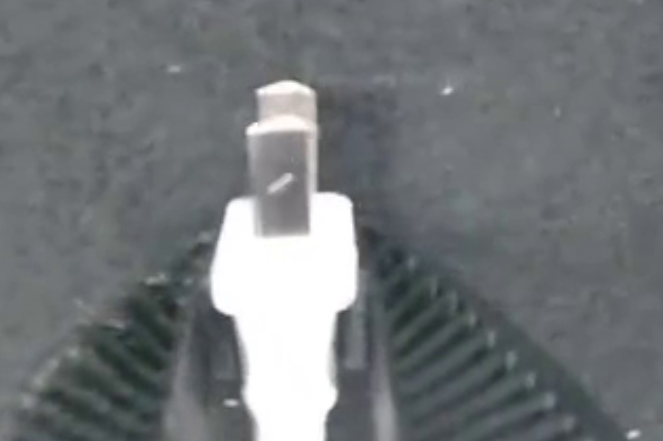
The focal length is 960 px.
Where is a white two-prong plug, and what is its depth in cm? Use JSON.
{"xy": [286, 260], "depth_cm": 10.4}
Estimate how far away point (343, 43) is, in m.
0.11
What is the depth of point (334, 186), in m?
0.12
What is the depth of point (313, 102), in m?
0.11
